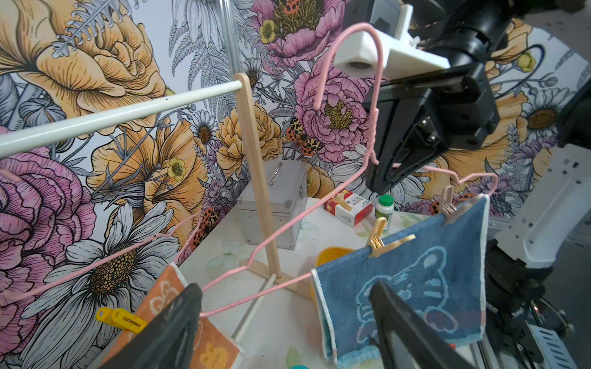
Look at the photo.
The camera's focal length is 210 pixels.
### Estimate how far the yellow clothespin @ <118, 318> sits to the left or right of the gripper tips.
left 18.8 cm

### Would the jaws have to travel up or down in the wrist-cam image to be aimed directly at the yellow clothespin @ <118, 318>?
down

### Left/right offset of the wooden clothespin @ <452, 212> with respect to the end effector?
right 20.8 cm

